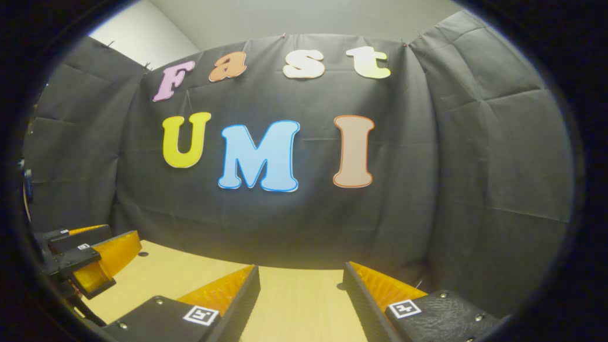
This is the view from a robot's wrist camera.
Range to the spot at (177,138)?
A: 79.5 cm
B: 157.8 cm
A
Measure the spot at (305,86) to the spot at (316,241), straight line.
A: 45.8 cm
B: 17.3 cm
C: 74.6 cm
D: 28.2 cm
C
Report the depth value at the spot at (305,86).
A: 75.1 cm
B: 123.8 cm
A
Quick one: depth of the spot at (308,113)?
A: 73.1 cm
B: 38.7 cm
A
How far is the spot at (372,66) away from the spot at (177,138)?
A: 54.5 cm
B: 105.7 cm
B
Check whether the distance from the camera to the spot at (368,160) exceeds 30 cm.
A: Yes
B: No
A
